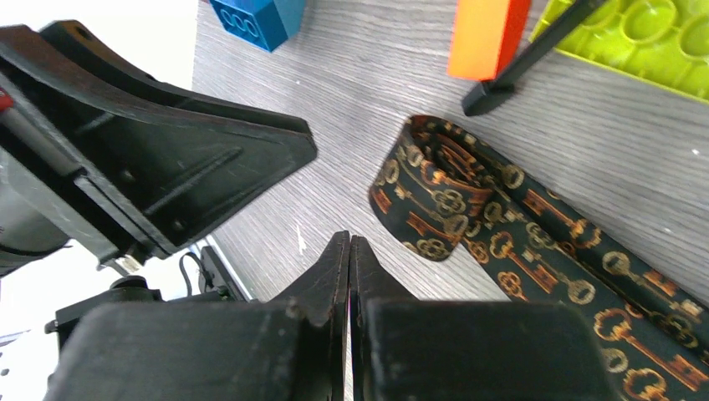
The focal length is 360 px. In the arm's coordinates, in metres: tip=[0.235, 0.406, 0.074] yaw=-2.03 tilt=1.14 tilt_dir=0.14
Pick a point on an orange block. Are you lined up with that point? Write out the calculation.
Orange block: pixel (491, 20)
Spot straight below the gripper: (441, 231)
Error right in the image ≈ 0.037 m
Error up in the image ≈ 0.090 m
Image right, in the arm's axes = (cos(yaw), sin(yaw)) = (cos(-2.03), sin(-2.03)) = (-0.443, -0.896)
Image up, in the arm's axes = (-sin(yaw), cos(yaw)) = (0.896, -0.443)
Move = error right × image right + error up × image up = 0.037 × (-0.443, -0.896) + 0.090 × (0.896, -0.443) = (0.064, -0.073) m
Target = tip + move = (0.235, 0.406) + (0.064, -0.073) = (0.299, 0.333) m
Distance to move = √(0.064² + (-0.073)²) = 0.097 m
Lined up (within 0.02 m)? 0.097 ≥ 0.02, so no
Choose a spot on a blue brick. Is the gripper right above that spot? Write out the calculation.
Blue brick: pixel (262, 21)
Spot straight below the gripper: (441, 231)
Error right in the image ≈ -0.125 m
Error up in the image ≈ 0.139 m
Image right, in the arm's axes = (cos(yaw), sin(yaw)) = (cos(-2.03), sin(-2.03)) = (-0.443, -0.896)
Image up, in the arm's axes = (-sin(yaw), cos(yaw)) = (0.896, -0.443)
Move = error right × image right + error up × image up = -0.125 × (-0.443, -0.896) + 0.139 × (0.896, -0.443) = (0.180, 0.050) m
Target = tip + move = (0.235, 0.406) + (0.180, 0.050) = (0.415, 0.456) m
Distance to move = √(0.180² + 0.050²) = 0.187 m
Lined up (within 0.02 m)? 0.187 ≥ 0.02, so no
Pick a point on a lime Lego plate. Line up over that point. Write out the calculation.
Lime Lego plate: pixel (641, 38)
Spot straight below the gripper: (441, 231)
Error right in the image ≈ 0.084 m
Error up in the image ≈ 0.071 m
Image right, in the arm's axes = (cos(yaw), sin(yaw)) = (cos(-2.03), sin(-2.03)) = (-0.443, -0.896)
Image up, in the arm's axes = (-sin(yaw), cos(yaw)) = (0.896, -0.443)
Move = error right × image right + error up × image up = 0.084 × (-0.443, -0.896) + 0.071 × (0.896, -0.443) = (0.026, -0.107) m
Target = tip + move = (0.235, 0.406) + (0.026, -0.107) = (0.261, 0.299) m
Distance to move = √(0.026² + (-0.107)²) = 0.110 m
Already lined up (within 0.02 m)? 0.110 ≥ 0.02, so no
